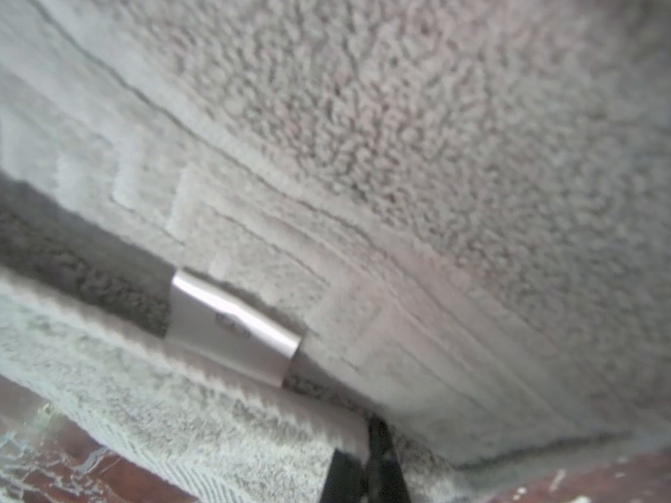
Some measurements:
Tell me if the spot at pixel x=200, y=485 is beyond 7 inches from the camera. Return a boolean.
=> false
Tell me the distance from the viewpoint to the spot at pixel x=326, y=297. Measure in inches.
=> 2.9 inches, roughly.
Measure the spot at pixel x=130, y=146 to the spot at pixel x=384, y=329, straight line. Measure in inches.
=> Best guess: 2.4 inches.
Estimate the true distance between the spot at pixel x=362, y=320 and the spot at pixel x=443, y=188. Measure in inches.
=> 1.3 inches
